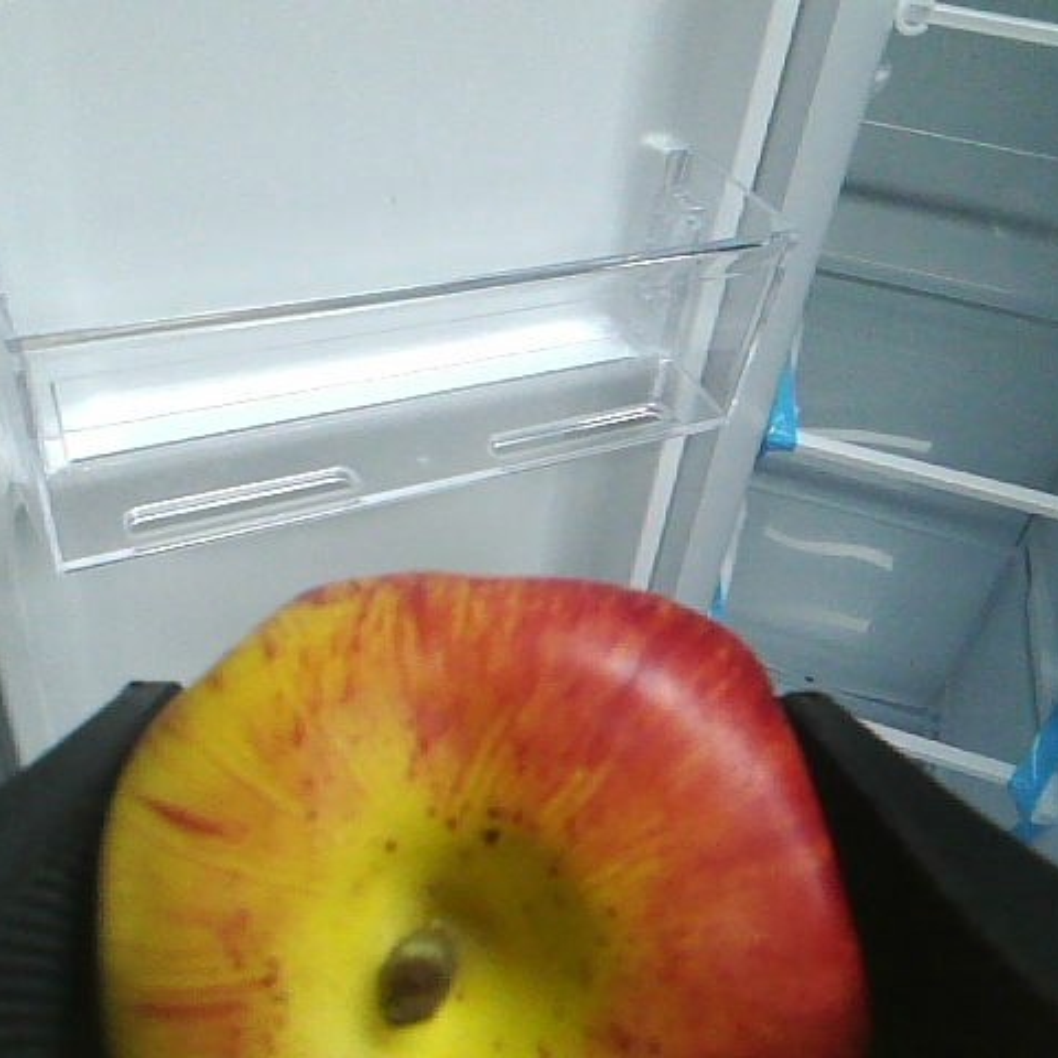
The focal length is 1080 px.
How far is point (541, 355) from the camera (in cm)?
46.9
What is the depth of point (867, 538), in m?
1.19
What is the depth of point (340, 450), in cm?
40.0
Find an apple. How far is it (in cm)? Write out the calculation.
Pixel: (466, 816)
Edge pixels: (111, 815), (821, 815)
Apparent span = 821 - 111 = 710 px
Actual span ~ 6.0 cm
Distance from the camera = focal length * actual span / apparent span = 1080 * 6.0 / 710 = 9.1 cm
